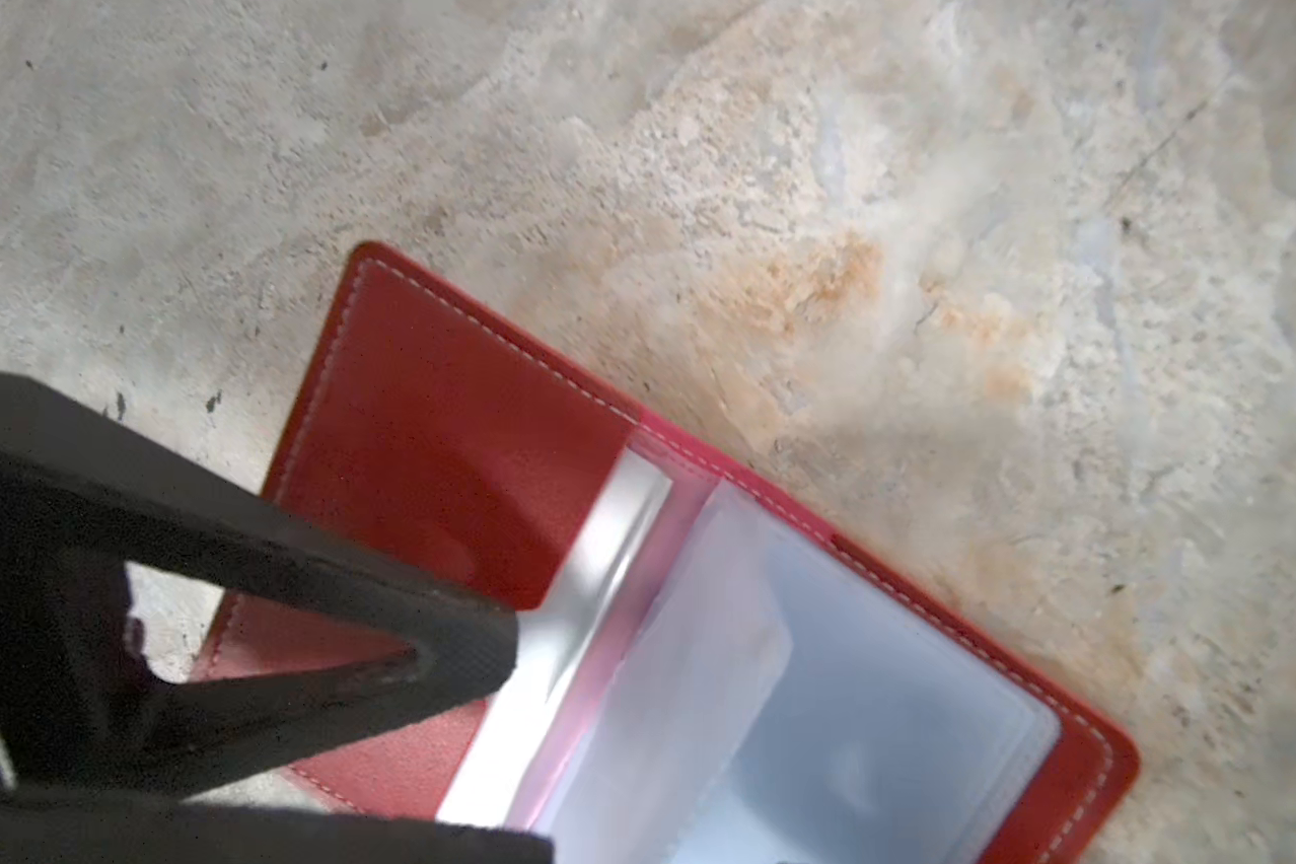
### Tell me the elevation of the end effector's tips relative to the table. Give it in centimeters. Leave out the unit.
3.8

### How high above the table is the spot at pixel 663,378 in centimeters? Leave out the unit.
0.0

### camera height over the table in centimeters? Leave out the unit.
12.6

